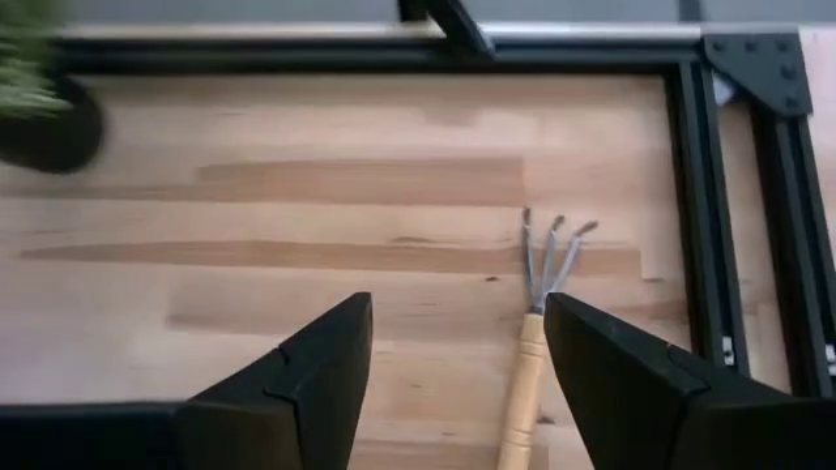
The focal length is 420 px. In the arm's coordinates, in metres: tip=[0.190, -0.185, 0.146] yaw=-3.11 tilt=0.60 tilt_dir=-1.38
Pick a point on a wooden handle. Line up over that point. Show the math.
Wooden handle: at (524, 400)
Spot straight below the gripper: (471, 323)
Gap right in the image ≈ 0.031 m
Gap up in the image ≈ -0.046 m
Image right, in the arm's axes = (cos(yaw), sin(yaw)) = (cos(-3.11), sin(-3.11)) = (-1.000, -0.032)
Image up, in the arm's axes = (-sin(yaw), cos(yaw)) = (0.032, -1.000)
Move = gap right × image right + gap up × image up = 0.031 × (-1.000, -0.032) + (-0.046) × (0.032, -1.000) = (-0.032, 0.045) m
Goal = tip + move = (0.190, -0.185) + (-0.032, 0.045) = (0.158, -0.140) m
Length of the move = √((-0.032)² + 0.045²) = 0.055 m
Already lined up (within 0.02 m)? 0.055 ≥ 0.02, so no
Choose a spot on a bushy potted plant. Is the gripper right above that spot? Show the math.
Bushy potted plant: at (35, 92)
Spot straight below the gripper: (471, 323)
Gap right in the image ≈ -0.191 m
Gap up in the image ≈ 0.099 m
Image right, in the arm's axes = (cos(yaw), sin(yaw)) = (cos(-3.11), sin(-3.11)) = (-1.000, -0.032)
Image up, in the arm's axes = (-sin(yaw), cos(yaw)) = (0.032, -1.000)
Move = gap right × image right + gap up × image up = -0.191 × (-1.000, -0.032) + 0.099 × (0.032, -1.000) = (0.194, -0.093) m
Goal = tip + move = (0.190, -0.185) + (0.194, -0.093) = (0.384, -0.278) m
Length of the move = √(0.194² + (-0.093)²) = 0.215 m
Lined up (within 0.02 m)? 0.215 ≥ 0.02, so no
